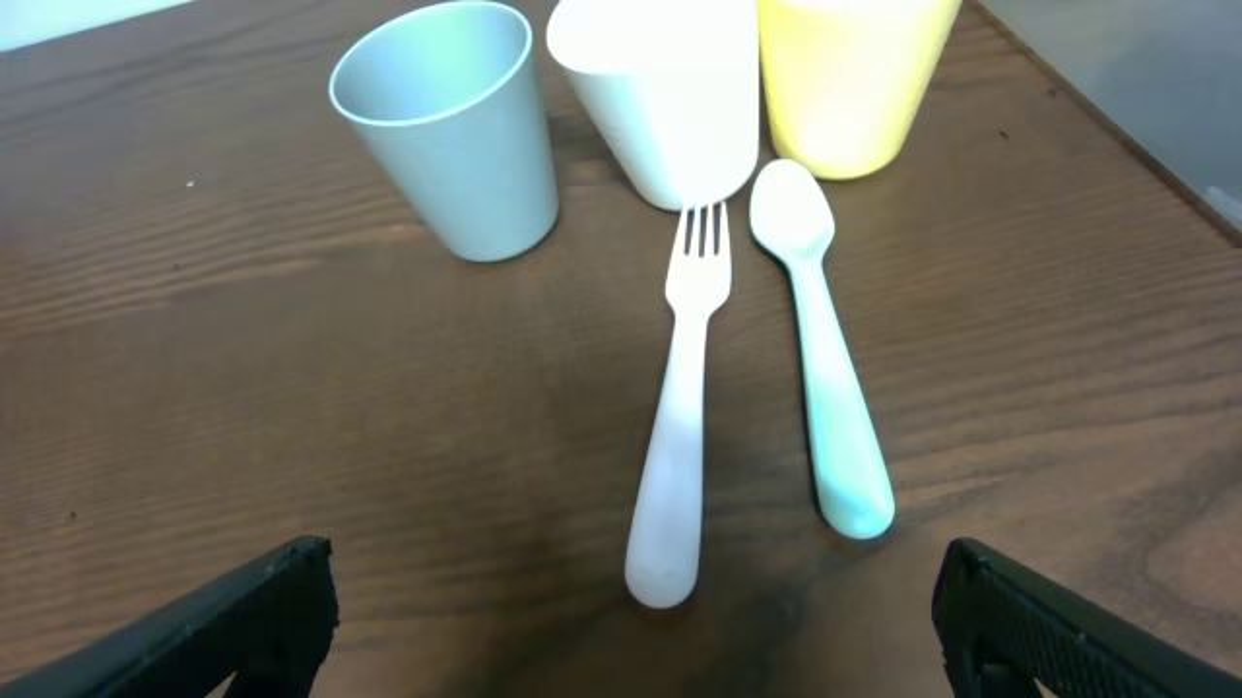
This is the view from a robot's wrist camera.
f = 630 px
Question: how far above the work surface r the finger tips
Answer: Around 0.102 m

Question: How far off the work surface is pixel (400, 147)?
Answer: Around 0.071 m

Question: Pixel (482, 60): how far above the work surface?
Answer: Around 0.062 m

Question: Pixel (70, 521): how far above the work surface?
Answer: Around 0.000 m

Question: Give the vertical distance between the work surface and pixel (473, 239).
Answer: Around 0.018 m

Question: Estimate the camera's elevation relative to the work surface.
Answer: Around 0.198 m

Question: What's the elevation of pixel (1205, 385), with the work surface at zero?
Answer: Around 0.000 m

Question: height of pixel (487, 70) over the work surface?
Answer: Around 0.058 m

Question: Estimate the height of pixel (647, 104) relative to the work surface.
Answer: Around 0.065 m

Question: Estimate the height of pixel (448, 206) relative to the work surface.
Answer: Around 0.040 m

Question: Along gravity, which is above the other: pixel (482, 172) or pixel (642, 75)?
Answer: Pixel (642, 75)

